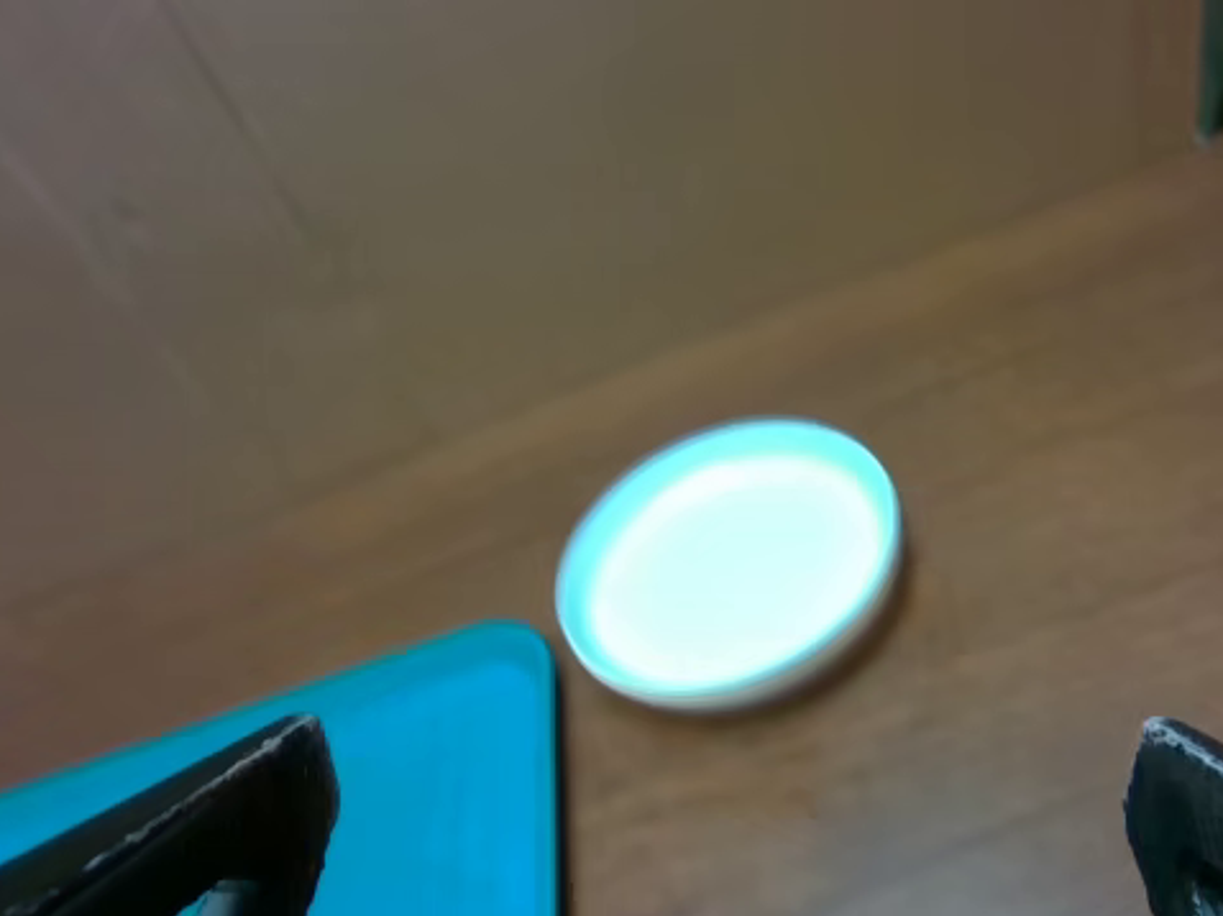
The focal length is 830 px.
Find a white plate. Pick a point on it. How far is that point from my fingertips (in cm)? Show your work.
Where the fingertips would meet: pixel (725, 762), depth ≈ 9.5 cm
White plate: pixel (730, 553), depth ≈ 46.0 cm
Ahead = object depth − fingertip depth = 46.0 − 9.5 = 36.5 cm
Right of the fingertips ≈ 0.2 cm
Down from the fingertips ≈ 1.8 cm
Total distance = √(ahead² + right² + down²) = √(36.5² + 0.2² + 1.8²) = 36.5 cm
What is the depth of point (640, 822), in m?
0.359
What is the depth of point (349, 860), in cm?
38.7
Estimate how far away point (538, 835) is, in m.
0.366
